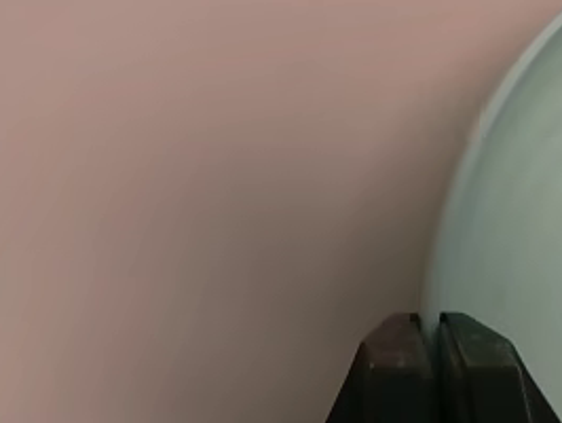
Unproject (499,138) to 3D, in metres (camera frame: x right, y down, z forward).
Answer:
(0.039, -0.013, 0.146)

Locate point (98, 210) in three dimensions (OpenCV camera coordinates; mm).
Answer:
(-44, 0, 207)

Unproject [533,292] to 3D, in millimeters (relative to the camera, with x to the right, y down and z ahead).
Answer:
(45, 15, 146)

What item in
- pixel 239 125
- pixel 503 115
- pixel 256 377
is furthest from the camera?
pixel 239 125

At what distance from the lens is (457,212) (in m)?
0.14

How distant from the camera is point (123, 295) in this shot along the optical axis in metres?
0.20

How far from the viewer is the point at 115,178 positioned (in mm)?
210

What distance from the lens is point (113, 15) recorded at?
0.738 feet

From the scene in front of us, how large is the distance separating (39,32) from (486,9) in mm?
118

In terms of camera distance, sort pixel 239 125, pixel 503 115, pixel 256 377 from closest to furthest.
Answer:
1. pixel 503 115
2. pixel 256 377
3. pixel 239 125

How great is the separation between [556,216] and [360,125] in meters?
0.07

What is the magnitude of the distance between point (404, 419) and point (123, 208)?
0.428 feet

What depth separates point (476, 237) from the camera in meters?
0.14

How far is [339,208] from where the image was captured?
0.673ft

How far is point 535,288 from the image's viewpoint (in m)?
0.15

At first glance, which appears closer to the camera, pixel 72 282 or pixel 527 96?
pixel 527 96

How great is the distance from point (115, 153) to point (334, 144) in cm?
5.5

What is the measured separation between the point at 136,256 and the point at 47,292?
2.2 cm

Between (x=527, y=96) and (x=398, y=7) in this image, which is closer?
(x=527, y=96)

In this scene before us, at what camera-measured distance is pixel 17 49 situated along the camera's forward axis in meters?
0.22

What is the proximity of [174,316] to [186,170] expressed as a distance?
3.7cm

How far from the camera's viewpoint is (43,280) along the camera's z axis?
201 mm
